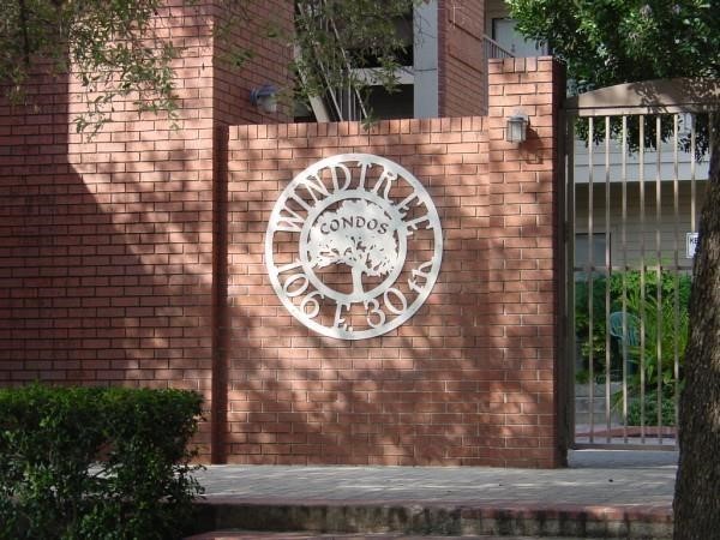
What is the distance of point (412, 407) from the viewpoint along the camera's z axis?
12.0 meters

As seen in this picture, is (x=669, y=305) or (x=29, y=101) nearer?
(x=29, y=101)

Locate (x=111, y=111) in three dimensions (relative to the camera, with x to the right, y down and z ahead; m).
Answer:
(-2.11, -1.35, 12.45)

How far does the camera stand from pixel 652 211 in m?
24.2

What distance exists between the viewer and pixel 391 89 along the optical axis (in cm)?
1093

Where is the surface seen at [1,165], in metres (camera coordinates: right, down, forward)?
(-3.23, -0.95, 13.29)

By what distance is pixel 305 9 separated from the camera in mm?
11180

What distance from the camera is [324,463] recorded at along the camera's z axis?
40.1ft

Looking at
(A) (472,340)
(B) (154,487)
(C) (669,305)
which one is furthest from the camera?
(C) (669,305)

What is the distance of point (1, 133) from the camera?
13328 mm

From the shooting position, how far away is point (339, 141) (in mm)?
12289

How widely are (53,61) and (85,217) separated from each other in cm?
140

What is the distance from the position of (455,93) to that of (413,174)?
323 inches

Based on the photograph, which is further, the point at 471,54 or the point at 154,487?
the point at 471,54

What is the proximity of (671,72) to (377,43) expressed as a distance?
5598 mm

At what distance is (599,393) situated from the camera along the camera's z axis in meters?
18.7

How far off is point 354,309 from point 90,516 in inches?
146

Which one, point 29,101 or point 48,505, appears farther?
point 29,101

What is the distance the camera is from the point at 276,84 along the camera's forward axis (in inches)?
542

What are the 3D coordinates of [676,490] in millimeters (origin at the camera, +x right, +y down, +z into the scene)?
(1276, 888, 5938)

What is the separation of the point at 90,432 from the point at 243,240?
11.7 feet

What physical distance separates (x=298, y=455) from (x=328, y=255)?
170 cm

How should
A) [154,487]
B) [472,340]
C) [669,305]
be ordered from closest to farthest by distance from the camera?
[154,487] → [472,340] → [669,305]
